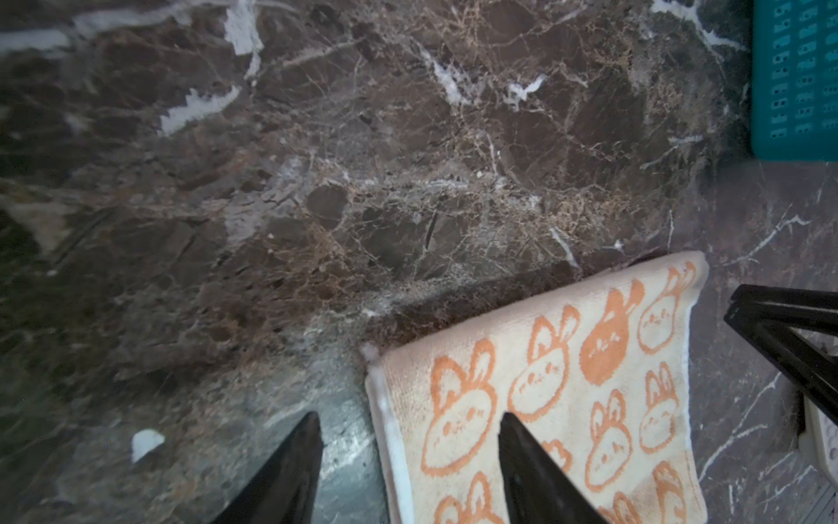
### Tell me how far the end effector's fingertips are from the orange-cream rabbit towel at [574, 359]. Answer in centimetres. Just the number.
13.4

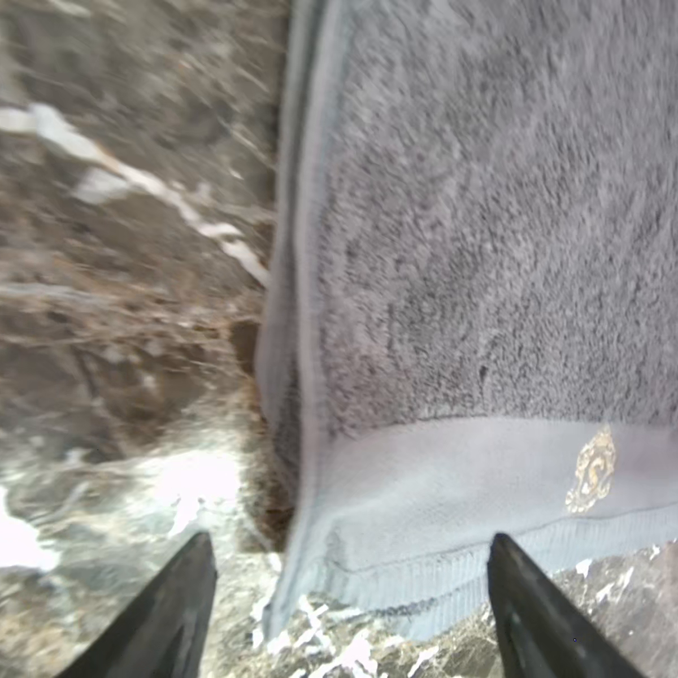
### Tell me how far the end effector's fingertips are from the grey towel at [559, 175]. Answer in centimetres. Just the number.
14.6

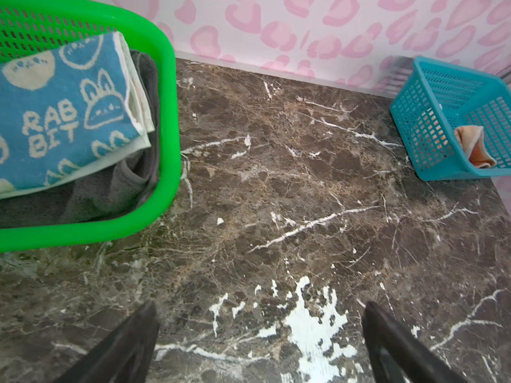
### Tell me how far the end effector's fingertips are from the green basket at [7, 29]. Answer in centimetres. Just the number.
39.3

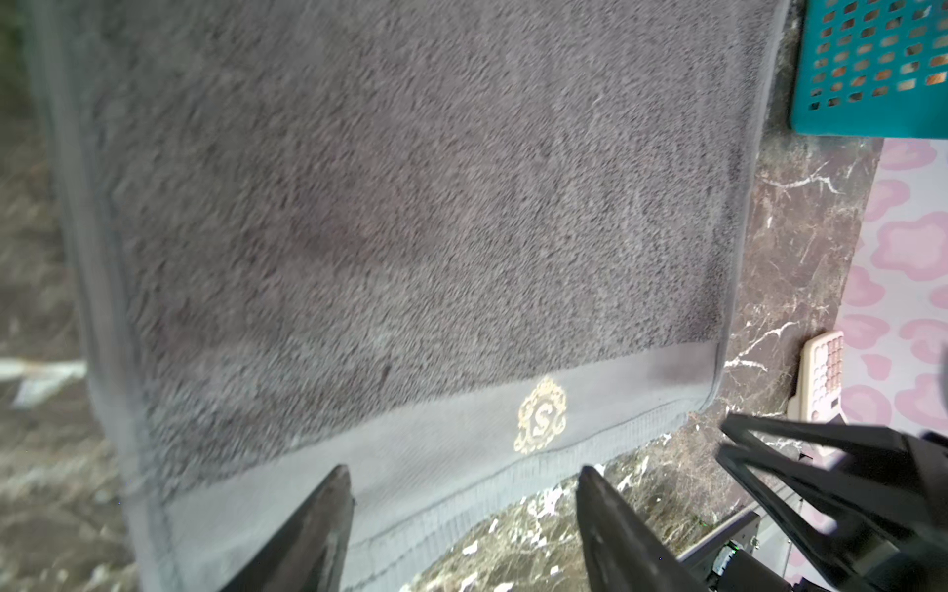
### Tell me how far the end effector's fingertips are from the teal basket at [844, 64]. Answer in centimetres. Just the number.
43.5

